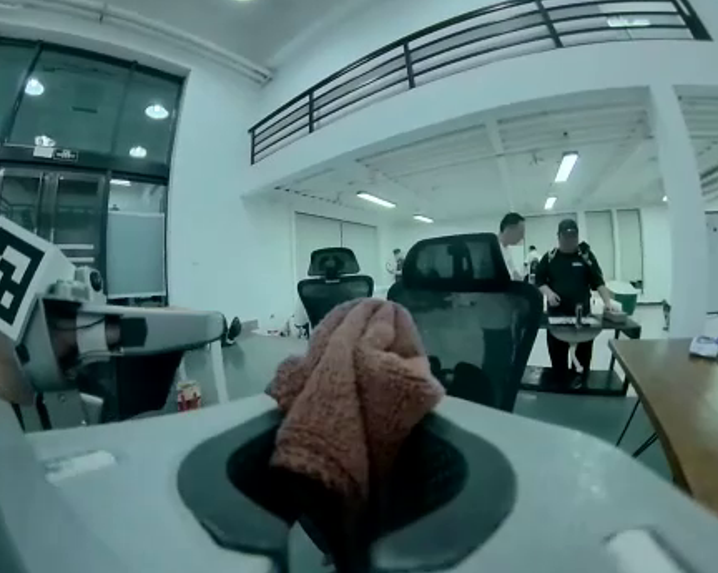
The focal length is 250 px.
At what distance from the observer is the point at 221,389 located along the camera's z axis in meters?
1.542

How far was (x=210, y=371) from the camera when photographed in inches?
92.53

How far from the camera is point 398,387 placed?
0.064m

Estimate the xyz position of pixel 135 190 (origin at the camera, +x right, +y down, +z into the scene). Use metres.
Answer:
(-3.309, -1.348, 2.790)

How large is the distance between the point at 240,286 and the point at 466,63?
4.330 metres

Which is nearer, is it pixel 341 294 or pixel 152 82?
pixel 341 294

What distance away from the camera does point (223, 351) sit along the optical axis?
3004 mm

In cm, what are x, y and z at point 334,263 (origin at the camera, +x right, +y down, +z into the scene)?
(-15.2, -14.5, 157.1)

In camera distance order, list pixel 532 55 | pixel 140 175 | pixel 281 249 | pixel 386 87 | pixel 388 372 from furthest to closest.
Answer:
1. pixel 281 249
2. pixel 140 175
3. pixel 386 87
4. pixel 532 55
5. pixel 388 372

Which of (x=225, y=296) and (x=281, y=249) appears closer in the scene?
(x=225, y=296)

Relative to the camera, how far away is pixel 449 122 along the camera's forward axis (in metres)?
1.909

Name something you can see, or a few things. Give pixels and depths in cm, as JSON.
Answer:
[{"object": "chair", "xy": [471, 301], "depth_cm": 73.4}]

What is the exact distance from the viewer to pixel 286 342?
3.469 metres

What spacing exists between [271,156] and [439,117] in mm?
2494

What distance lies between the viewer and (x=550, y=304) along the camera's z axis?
1.845 metres

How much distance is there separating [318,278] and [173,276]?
2864mm

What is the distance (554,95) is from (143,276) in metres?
5.094

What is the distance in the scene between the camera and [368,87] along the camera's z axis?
2.437 metres
